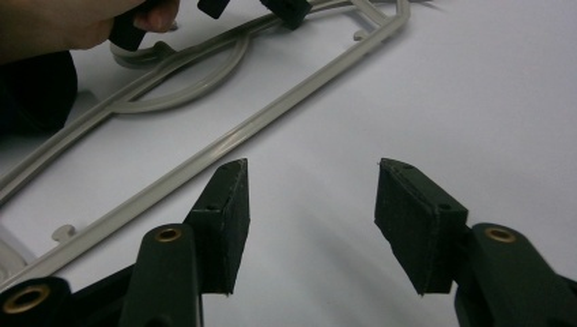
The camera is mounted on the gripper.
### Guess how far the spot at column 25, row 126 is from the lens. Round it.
0.20 meters

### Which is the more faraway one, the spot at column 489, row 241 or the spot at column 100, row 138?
the spot at column 100, row 138

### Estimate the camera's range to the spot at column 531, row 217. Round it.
0.14 meters

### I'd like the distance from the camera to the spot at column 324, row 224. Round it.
0.15 meters

